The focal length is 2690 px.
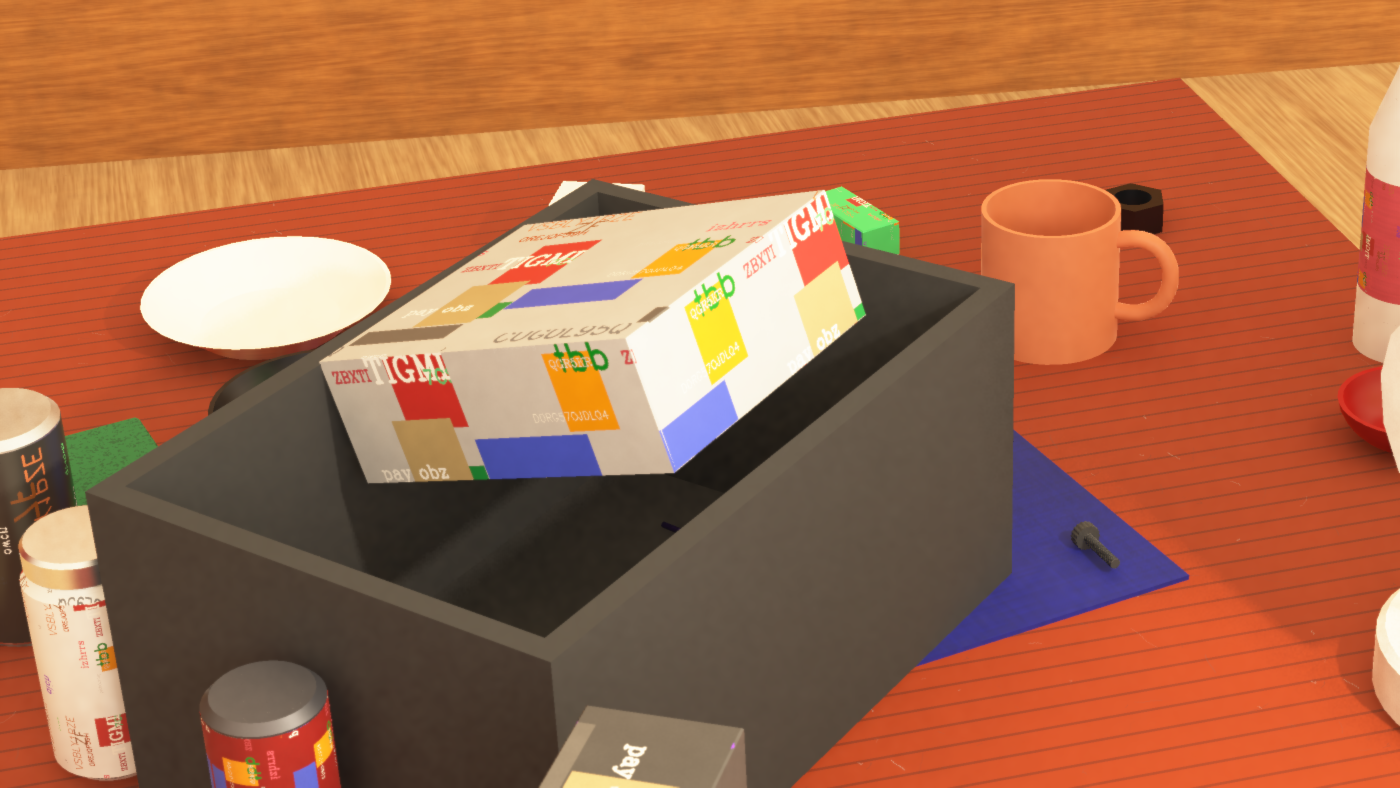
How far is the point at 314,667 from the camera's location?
1.152 metres

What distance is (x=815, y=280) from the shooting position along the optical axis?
1268mm

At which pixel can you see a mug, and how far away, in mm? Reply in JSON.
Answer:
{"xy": [1066, 267], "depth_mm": 1584}

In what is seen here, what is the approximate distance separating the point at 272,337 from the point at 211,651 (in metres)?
0.519

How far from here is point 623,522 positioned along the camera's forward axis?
146.9 cm

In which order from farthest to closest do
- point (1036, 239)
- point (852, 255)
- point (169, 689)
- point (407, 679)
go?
point (1036, 239), point (852, 255), point (169, 689), point (407, 679)

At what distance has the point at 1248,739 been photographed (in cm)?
128.1

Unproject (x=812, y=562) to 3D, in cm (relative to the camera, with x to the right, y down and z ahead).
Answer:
(5.1, 7.7, 122.4)

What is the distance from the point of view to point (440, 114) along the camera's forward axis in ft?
12.683

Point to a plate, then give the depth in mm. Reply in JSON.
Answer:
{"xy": [266, 295], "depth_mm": 1737}

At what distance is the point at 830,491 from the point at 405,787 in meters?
0.234

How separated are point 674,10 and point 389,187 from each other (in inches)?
78.10

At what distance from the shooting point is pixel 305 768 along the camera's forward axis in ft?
3.657

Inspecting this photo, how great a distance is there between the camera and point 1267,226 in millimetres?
1767

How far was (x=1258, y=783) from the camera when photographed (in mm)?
1251

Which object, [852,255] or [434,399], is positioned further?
[852,255]

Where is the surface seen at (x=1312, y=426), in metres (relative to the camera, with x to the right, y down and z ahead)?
(0.350, 0.019, 1.537)

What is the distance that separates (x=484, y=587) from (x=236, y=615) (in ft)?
0.869
